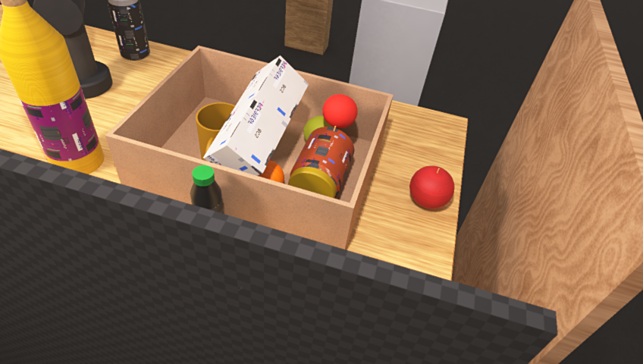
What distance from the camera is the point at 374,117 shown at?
35.00 inches

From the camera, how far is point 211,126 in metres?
0.838

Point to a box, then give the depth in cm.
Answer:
(258, 119), 70.0 cm

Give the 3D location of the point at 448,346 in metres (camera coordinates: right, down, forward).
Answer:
(0.109, 0.141, 0.391)

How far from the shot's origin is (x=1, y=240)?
506 mm

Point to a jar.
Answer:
[323, 162]

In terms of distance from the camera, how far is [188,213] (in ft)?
1.258

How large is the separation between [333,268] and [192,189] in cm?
36.0

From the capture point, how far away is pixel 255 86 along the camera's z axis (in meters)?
0.747

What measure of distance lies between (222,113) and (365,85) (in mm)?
1488

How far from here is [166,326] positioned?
54.1 centimetres

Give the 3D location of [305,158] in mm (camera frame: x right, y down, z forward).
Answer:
(-27, -39, 758)

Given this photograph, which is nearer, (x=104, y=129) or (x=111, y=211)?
(x=111, y=211)

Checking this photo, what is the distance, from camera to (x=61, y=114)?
70.7 cm

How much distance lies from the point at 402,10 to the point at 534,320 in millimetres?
1790

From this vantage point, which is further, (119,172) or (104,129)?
(104,129)

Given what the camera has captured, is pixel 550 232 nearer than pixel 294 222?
Yes

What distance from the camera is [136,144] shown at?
69.6 centimetres

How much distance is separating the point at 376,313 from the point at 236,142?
36.5cm
